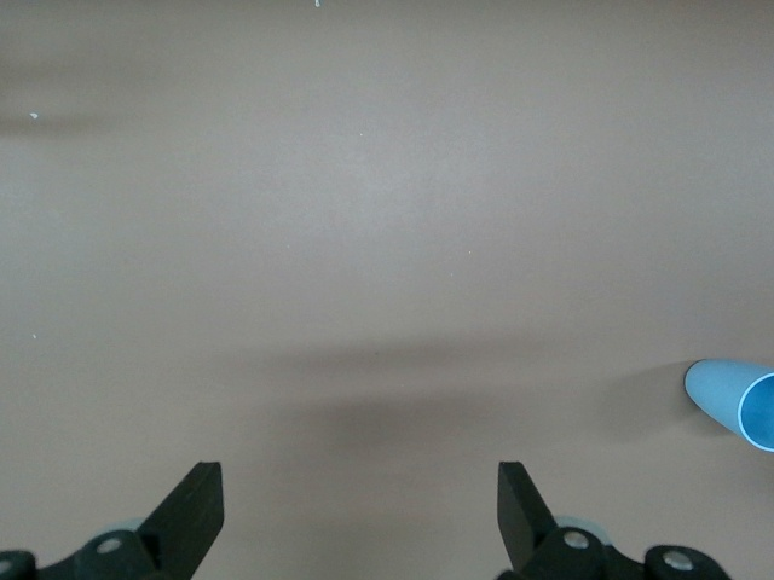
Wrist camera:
Looking down the gripper's axis, the fingertips are behind the blue cup by 11.2 inches.
To bring the tool in line with the blue cup, nudge it right.
